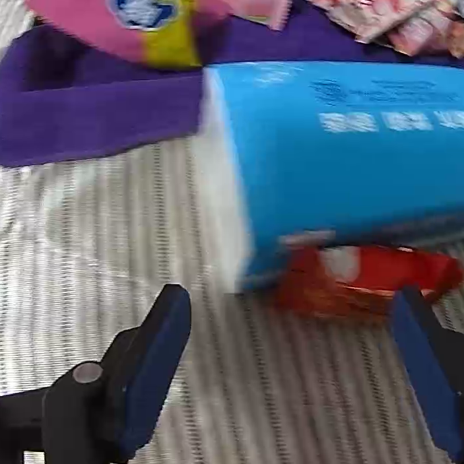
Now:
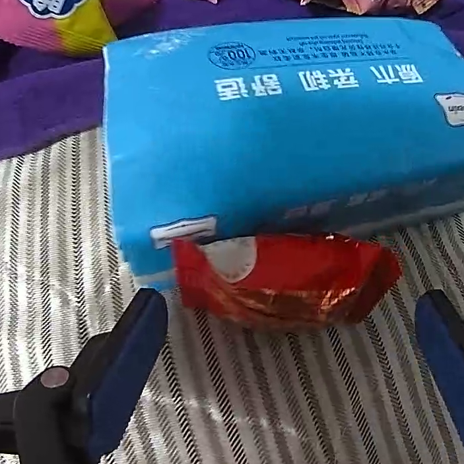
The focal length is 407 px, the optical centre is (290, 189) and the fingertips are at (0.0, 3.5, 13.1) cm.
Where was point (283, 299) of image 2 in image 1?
[374, 297]
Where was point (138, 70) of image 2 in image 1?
[253, 97]
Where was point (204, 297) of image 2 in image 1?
[297, 296]
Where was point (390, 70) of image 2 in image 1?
[452, 116]
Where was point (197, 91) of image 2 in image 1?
[305, 122]
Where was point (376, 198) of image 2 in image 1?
[440, 221]
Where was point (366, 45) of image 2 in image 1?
[432, 92]
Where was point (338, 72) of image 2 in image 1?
[413, 115]
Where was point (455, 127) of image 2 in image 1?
out of view
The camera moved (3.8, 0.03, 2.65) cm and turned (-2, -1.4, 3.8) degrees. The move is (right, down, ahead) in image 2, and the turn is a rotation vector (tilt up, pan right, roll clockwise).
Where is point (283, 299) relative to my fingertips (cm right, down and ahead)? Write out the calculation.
In image 1: (374, 297)
Lens distortion: small
With the camera's turn undone = (374, 297) rotated by (2, 1.4, -3.8) degrees = (390, 276)
Parallax in x = 390 - 283 = 107 px
Pixels from centre = 390 - 290 = 100 px
Depth = (focal length * move right - pixels from centre * move ahead) / parallax = (407 * 3.8 - 100 * 2.65) / 107 = (1546.6 - 265) / 107 = 1281.6 / 107 = 12.0 cm
Right of the camera = (x - centre x) * depth / focal length = (283 - 290) * 12.0 / 407 = -0.2 cm
Down from the camera = (y - centre y) * depth / focal length = (299 - 189) * 12.0 / 407 = 3.2 cm
Offset = (right, down, depth) - fingertips = (-0.2, 3.2, 12.0) - (0.0, 3.5, 13.1) = (-0.2, -0.3, -1.1) cm
Between the fingers? yes
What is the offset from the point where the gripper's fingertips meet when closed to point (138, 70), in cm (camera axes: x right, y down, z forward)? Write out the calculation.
In image 1: (253, 97)
Lens distortion: too large to triangulate
Depth: about 12.9 cm
Right of the camera: about -5.3 cm
Down from the camera: about -4.1 cm
Offset = (right, down, depth) - fingertips = (-5.3, -4.1, 12.9) - (0.0, 3.5, 13.1) = (-5.3, -7.6, -0.2) cm
Between the fingers? no
